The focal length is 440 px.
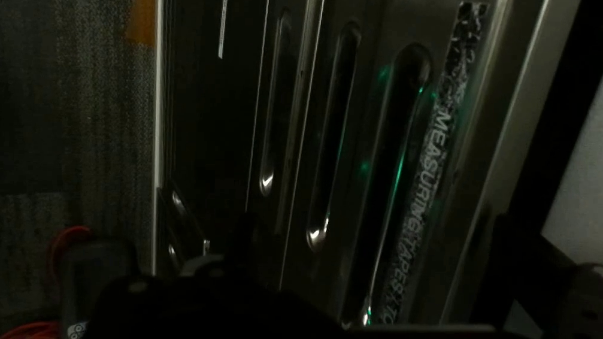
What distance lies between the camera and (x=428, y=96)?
167 millimetres

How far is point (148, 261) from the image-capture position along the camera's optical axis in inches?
45.01

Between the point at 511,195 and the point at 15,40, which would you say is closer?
the point at 511,195

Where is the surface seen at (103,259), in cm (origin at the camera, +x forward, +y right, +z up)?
(103.4, -46.9, -21.4)

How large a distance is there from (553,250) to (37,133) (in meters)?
1.002

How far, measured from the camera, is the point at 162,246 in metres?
0.837

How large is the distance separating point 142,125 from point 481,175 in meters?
0.957

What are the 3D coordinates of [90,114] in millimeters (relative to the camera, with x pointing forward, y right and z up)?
(942, -457, 120)

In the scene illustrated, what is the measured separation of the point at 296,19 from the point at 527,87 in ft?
0.674

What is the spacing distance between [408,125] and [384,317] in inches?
3.38

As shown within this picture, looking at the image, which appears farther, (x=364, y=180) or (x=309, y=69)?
(x=309, y=69)

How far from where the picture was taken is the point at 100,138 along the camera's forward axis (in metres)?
0.971

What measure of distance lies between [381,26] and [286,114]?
0.157m

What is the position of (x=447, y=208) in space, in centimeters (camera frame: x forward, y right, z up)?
(16.6, 5.5, -1.5)

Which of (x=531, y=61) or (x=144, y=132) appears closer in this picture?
(x=531, y=61)

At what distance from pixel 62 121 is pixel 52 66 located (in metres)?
0.114

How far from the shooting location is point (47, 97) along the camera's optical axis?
89.2cm

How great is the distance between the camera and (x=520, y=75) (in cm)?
14.0

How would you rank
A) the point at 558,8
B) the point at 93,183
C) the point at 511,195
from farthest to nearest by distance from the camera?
the point at 93,183 → the point at 511,195 → the point at 558,8

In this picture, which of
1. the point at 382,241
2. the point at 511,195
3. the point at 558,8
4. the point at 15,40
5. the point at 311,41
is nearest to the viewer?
the point at 558,8

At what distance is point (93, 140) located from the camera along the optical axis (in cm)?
96.5

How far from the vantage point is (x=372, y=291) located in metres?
0.208

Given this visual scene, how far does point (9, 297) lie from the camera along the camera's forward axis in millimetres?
1005
